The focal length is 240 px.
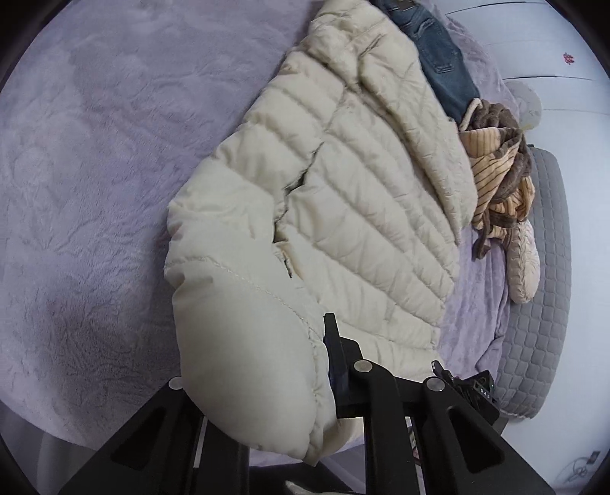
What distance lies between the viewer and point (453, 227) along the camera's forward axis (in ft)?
1.128

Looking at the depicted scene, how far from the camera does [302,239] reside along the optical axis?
6.07 inches

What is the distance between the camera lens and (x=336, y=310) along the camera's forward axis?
179 millimetres

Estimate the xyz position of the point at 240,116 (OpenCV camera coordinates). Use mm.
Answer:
(-50, -107, 149)

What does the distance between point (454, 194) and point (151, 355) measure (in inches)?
15.87

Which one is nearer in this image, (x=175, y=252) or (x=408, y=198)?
(x=175, y=252)

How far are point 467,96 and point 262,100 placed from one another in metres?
0.567

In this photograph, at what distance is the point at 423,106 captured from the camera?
0.765 feet

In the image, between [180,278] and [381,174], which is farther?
[381,174]

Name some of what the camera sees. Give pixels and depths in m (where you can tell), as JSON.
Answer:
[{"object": "cream quilted puffer jacket", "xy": [343, 198], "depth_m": 0.172}, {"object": "lilac fleece bedspread", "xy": [95, 171]}]

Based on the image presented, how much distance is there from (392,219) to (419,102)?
0.582 feet

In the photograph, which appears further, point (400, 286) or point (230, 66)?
point (400, 286)

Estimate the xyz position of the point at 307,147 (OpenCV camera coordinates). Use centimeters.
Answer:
(0.0, -7.6, 14.8)

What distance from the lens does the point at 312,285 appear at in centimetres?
16.1

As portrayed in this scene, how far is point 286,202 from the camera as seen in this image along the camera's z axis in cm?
14.3

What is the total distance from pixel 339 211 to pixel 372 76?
0.166m

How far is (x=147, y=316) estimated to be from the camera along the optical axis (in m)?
0.116

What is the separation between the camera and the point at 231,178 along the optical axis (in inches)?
5.02
